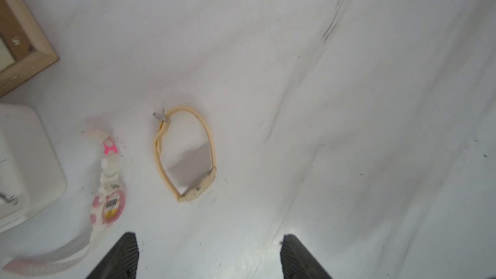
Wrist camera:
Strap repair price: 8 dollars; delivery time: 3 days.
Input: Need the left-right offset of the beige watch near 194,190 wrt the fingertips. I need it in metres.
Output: left: 0.019
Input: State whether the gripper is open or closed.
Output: The gripper is open, with a gap between its two dark fingers.
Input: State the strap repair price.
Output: 8 dollars
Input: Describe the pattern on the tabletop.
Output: The tabletop is whitish with grey, marble-like veins.
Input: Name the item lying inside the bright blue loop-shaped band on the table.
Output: The loop-shaped band is yellowish tan, not bright blue, and nothing is lying inside it.
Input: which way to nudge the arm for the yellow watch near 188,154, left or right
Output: left
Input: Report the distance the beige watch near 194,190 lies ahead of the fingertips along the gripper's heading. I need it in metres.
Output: 0.084
